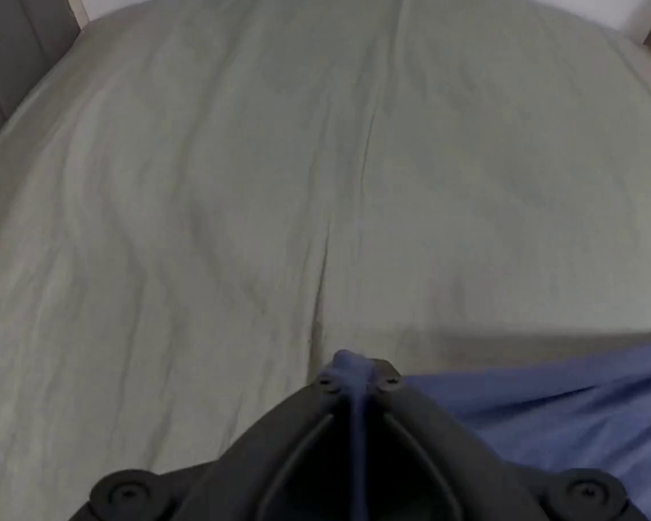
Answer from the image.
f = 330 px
The image puts the spot at pixel (636, 196) at a depth of 23.0 centimeters.
The camera sees the spot at pixel (637, 202) at a depth of 22.7 centimeters.
The Euclidean distance from the spot at pixel (415, 450) to the spot at pixel (102, 354) measures 22.3 centimeters.
The distance between the lens and the spot at pixel (102, 354) is 19.5 centimeters.
The z-distance from the camera to the spot at pixel (173, 35) is 38.6 centimeters.
The distance between the camera and the spot at pixel (415, 450) comes out to 6.7 centimeters.
